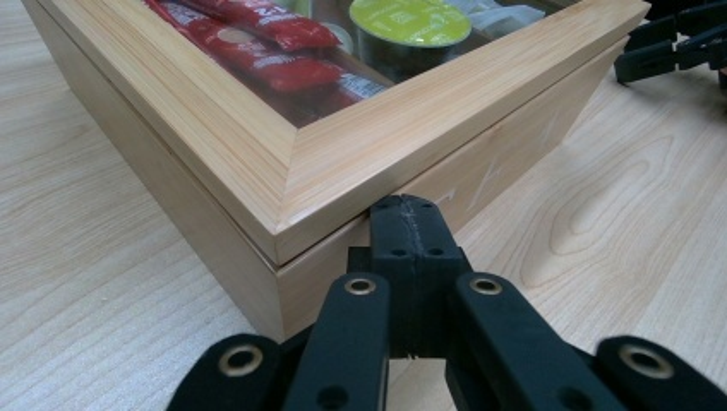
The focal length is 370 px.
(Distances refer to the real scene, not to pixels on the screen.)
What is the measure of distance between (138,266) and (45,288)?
1.33 inches

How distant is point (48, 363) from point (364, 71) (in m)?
0.158

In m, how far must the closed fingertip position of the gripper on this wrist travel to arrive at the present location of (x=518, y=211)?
0.124

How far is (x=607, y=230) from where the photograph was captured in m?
0.209

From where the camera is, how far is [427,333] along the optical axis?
8.0 centimetres

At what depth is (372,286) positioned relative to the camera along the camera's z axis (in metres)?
0.071

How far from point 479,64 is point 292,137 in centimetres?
6.6

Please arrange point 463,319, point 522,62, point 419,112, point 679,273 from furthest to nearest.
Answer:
point 679,273 > point 522,62 > point 419,112 > point 463,319

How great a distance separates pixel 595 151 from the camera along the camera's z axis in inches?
10.07

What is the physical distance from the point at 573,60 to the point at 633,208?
0.121 meters

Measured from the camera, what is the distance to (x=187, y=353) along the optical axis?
14.1cm

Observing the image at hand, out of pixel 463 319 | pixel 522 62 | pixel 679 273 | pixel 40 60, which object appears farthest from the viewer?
pixel 40 60

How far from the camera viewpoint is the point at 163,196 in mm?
159

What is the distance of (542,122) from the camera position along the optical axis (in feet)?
0.588

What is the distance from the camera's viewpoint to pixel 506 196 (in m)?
0.216

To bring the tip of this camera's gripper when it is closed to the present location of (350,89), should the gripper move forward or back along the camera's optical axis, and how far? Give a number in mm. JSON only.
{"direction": "forward", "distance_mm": 22}

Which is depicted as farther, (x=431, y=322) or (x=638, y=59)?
(x=638, y=59)

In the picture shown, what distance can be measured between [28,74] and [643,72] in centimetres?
45.2

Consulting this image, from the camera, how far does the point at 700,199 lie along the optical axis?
0.235 metres

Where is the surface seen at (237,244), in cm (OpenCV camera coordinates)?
(-2.9, 0.9, 8.4)

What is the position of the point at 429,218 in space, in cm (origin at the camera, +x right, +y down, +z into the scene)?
(1.5, 0.3, 8.7)

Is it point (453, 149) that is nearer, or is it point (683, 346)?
point (453, 149)

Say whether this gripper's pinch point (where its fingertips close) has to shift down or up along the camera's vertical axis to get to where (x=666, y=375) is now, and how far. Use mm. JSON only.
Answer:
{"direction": "down", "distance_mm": 16}

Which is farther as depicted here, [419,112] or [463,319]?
[419,112]

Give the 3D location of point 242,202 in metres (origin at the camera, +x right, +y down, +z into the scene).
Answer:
(-0.026, -0.001, 0.079)

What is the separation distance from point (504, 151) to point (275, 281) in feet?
0.410

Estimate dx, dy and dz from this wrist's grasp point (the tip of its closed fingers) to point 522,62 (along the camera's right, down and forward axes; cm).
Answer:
(4.4, -5.6, 1.2)
